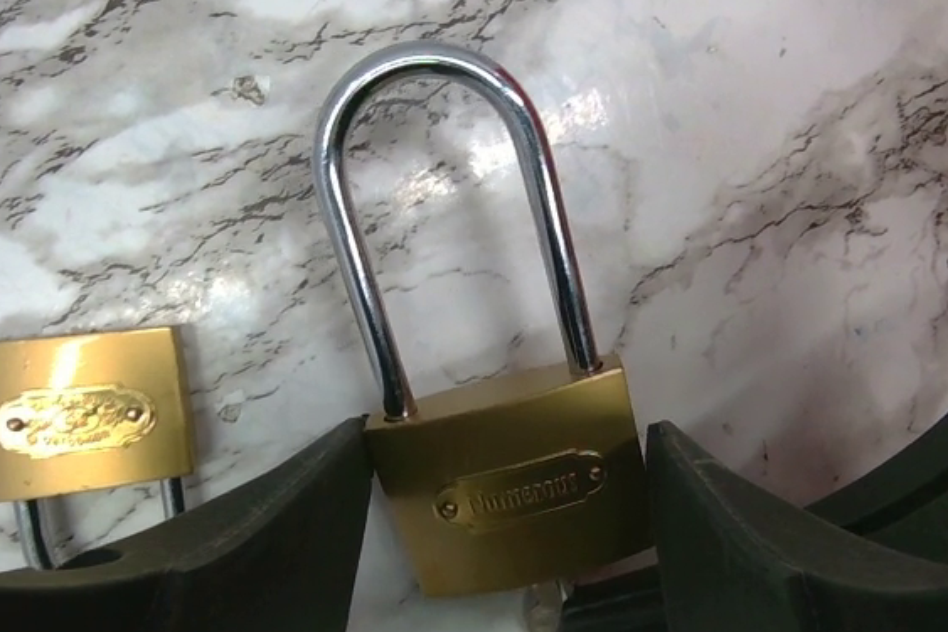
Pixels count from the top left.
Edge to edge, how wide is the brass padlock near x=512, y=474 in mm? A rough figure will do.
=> about 46 mm
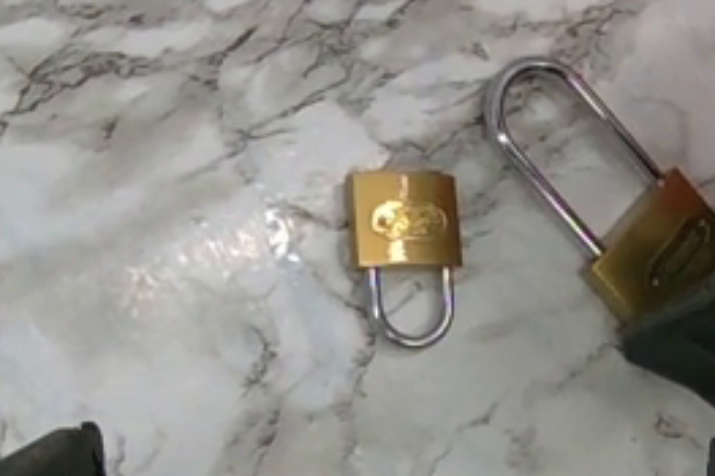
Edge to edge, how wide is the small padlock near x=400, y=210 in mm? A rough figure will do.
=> about 35 mm
